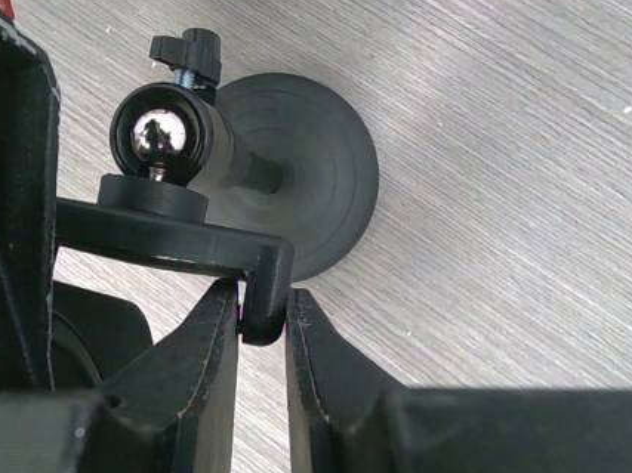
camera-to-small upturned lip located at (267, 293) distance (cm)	12.5
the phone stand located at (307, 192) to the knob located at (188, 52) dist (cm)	16.5
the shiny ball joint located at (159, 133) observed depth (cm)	13.6
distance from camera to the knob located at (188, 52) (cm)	14.3
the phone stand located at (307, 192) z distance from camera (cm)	30.5
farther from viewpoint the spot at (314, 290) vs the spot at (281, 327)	spot at (314, 290)
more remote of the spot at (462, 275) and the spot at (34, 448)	spot at (462, 275)
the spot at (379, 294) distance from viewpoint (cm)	31.4
